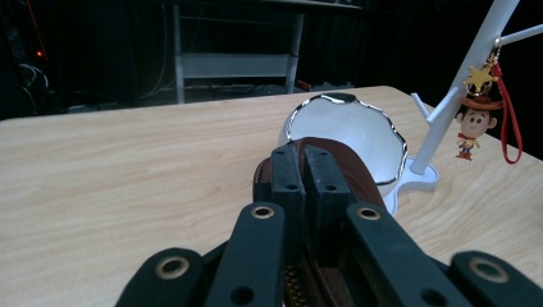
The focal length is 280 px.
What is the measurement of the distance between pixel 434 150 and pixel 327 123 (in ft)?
0.517

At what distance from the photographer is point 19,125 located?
387mm

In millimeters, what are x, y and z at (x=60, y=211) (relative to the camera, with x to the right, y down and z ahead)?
(-212, 58, 277)

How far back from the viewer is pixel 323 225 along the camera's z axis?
8.0cm

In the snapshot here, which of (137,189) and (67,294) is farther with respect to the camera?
(137,189)

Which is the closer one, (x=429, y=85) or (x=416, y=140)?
(x=416, y=140)

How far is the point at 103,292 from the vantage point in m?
0.220

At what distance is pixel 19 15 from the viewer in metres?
1.405

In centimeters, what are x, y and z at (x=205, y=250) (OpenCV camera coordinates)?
(-6.3, 9.1, 26.3)

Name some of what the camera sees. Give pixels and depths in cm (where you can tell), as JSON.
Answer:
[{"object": "pouch", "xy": [352, 173]}, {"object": "white bowl", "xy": [348, 125], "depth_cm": 33.4}, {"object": "cowboy keychain", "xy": [473, 120], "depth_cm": 30.8}]

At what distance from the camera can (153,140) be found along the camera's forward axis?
0.401m

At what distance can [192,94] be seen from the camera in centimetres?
202.7

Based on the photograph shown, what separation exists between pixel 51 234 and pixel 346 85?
8.530 ft

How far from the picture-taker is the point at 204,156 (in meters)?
0.384

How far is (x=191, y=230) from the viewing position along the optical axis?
0.279m

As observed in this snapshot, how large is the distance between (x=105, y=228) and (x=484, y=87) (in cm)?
41.1

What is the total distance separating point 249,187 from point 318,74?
223.1 centimetres

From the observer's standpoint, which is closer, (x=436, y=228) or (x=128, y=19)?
(x=436, y=228)
